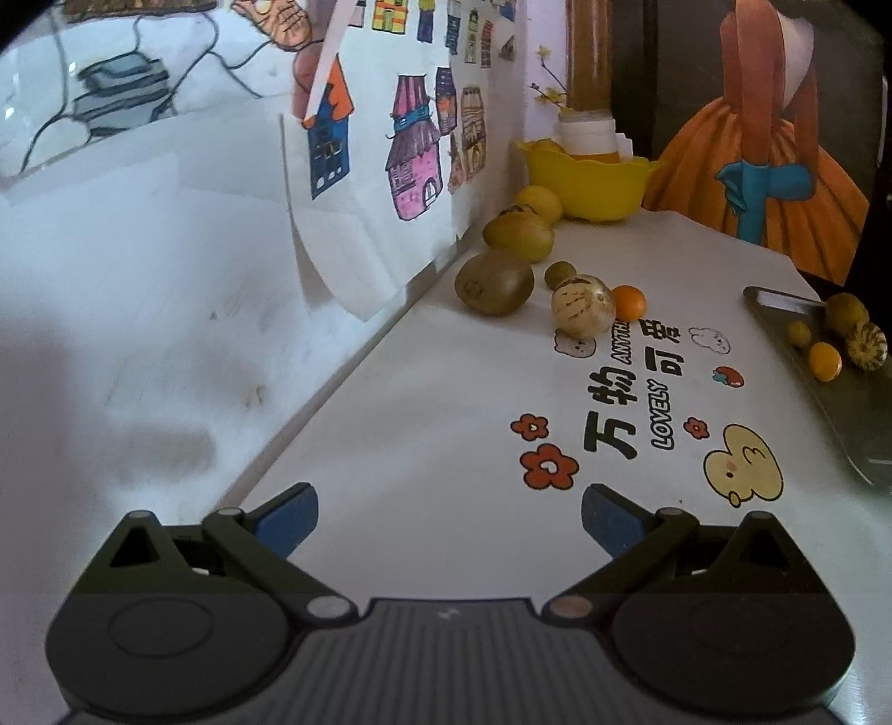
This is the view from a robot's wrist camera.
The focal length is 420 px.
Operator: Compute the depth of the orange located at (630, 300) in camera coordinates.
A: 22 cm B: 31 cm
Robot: B
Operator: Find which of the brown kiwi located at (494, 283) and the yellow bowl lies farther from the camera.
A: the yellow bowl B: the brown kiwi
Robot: A
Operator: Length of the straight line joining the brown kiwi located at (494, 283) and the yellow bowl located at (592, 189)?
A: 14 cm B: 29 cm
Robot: B
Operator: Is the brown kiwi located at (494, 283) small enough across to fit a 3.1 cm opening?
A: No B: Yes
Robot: A
